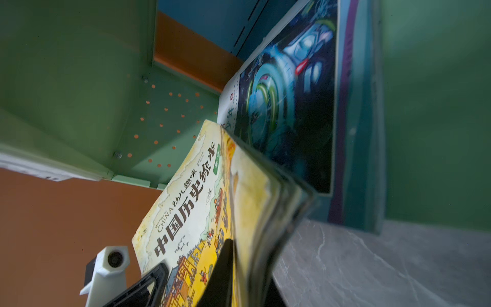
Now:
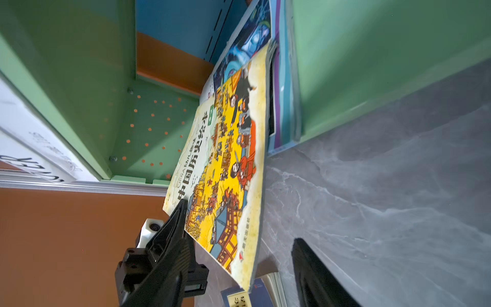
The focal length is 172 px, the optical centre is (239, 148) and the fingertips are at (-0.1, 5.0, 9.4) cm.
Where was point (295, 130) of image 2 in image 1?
[374, 212]
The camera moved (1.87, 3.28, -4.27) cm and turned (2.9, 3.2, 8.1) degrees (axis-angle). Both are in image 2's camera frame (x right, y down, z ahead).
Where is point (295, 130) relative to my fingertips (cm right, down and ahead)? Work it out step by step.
Match in image 1: (374, 212)
Lens distortion: small
Corrected for the turn = (374, 212) rotated by (-2.9, -3.2, -8.1) degrees = (369, 200)
Disparity in x = 369 − 295 = 74 px
Pixels from centre = 369 − 239 = 130 px
Depth = (focal length × move right − pixels from centre × move ahead) / disparity = (172 × 1.87 − 130 × (-4.27)) / 74 = (321.64 − (-555.1)) / 74 = 876.74 / 74 = 11.8 cm
Right of the camera = (x − centre x) × depth / focal length = (295 − 239) × 11.8 / 172 = 3.8 cm
Down from the camera = (y − centre y) × depth / focal length = (130 − 148) × 11.8 / 172 = -1.2 cm
Offset = (right, down, depth) − fingertips = (3.8, -1.2, 11.8) − (-0.1, 5.0, 9.4) = (3.9, -6.2, 2.4) cm
Between the fingers? no
